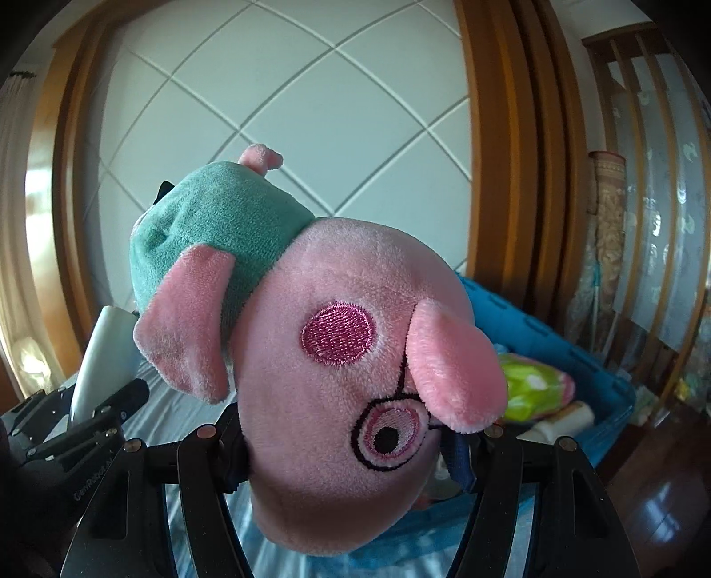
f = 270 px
**Question:** Distance of the container at (573, 351) from the lens (cm)? Number only.
**Answer:** 30.8

**Question:** What's the depth of the pink pig plush at (329, 378) in this frame (cm)? Number only.
**Answer:** 7.0

**Question:** Can you tell how far point (253, 126) is from the camera (cm)? Number only.
**Answer:** 68.4

**Question:** What's the range from the camera to point (329, 161) (cm)? Number only.
**Answer:** 74.7

**Question:** Tell me how far into the scene point (373, 260) sits, measured from the camera. I need it in cm. Number only.
**Answer:** 7.9

